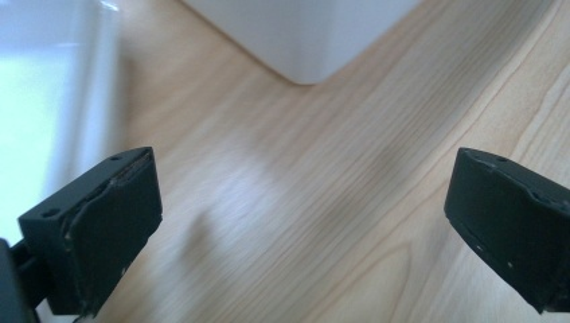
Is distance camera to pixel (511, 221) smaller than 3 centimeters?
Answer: no
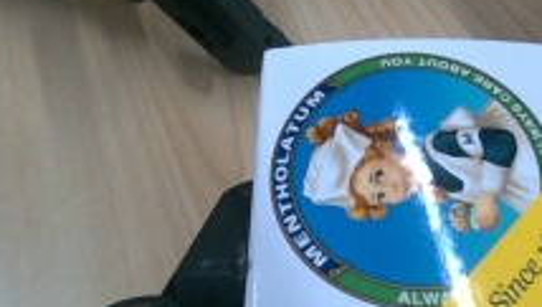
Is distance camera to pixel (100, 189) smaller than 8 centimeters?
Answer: no
